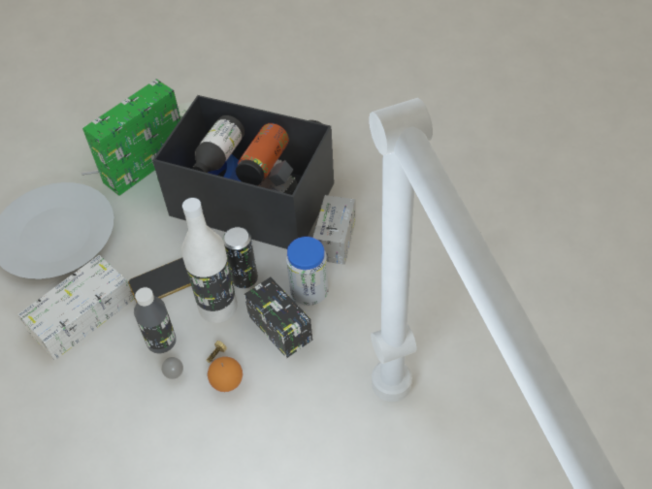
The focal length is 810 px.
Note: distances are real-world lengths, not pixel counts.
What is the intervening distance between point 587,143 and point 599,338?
0.500m

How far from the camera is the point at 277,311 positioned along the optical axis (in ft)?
4.808

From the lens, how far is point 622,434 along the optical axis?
1.379 metres

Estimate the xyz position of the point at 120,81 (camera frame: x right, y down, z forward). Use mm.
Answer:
(-508, -402, 1993)

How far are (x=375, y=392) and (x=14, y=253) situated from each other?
31.66 inches

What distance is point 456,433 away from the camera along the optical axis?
1390mm

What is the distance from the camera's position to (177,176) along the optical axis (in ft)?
5.226

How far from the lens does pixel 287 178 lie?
1588 millimetres

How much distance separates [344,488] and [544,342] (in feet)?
1.495

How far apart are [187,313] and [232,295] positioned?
0.108m

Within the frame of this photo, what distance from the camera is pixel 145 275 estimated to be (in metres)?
1.613

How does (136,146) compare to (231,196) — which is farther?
(136,146)

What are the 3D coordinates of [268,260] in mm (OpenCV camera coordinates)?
(-116, 32, 1633)

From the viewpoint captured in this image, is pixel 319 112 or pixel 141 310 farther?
pixel 319 112

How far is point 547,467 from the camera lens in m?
1.348

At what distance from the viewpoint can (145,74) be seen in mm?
2007

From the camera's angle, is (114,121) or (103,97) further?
(103,97)

